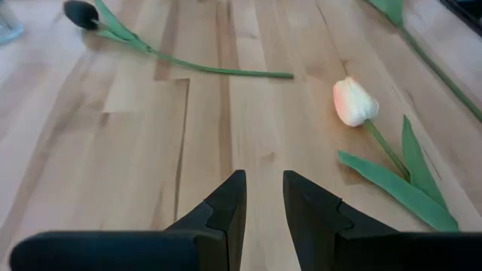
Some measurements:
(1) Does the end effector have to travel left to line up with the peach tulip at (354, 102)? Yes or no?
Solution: No.
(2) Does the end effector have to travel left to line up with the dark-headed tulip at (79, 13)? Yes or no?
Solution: Yes.
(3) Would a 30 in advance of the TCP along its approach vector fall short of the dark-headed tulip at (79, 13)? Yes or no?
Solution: No.
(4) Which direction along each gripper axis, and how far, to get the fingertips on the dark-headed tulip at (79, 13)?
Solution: Left 23.1 cm; up 10.1 cm; forward 26.3 cm.
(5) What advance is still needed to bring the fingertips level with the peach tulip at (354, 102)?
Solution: 11.2 cm.
